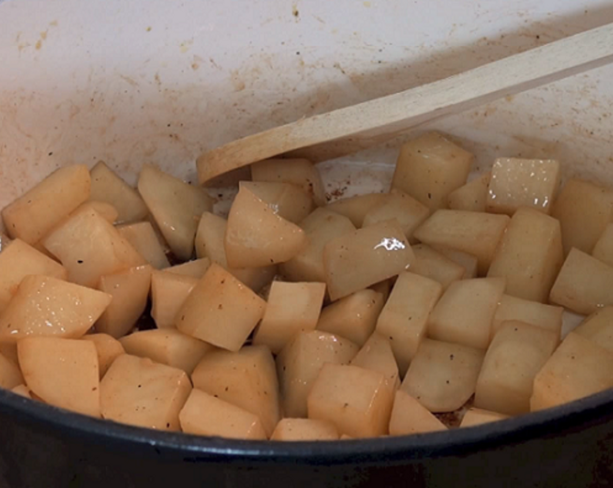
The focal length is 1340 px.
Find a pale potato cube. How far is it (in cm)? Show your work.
Pixel: (408, 314)
Edge pixels: (398, 368), (418, 275)
Span in the image = √((418 - 398)² + (368 - 275)²) = 95 px
Real span ≈ 2.7 cm
Distance = focal length · real span / span in the image = 1340 · 2.7 / 95 = 38.1 cm
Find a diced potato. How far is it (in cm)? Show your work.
Pixel: (174, 207)
Edge pixels: (149, 164), (192, 250)
Span in the image = √((192 - 149)² + (250 - 164)²) = 96 px
Real span ≈ 2.9 cm
Distance = focal length · real span / span in the image = 1340 · 2.9 / 96 = 40.5 cm
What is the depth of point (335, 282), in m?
0.384
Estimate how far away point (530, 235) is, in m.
0.389
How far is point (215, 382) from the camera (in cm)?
35.6
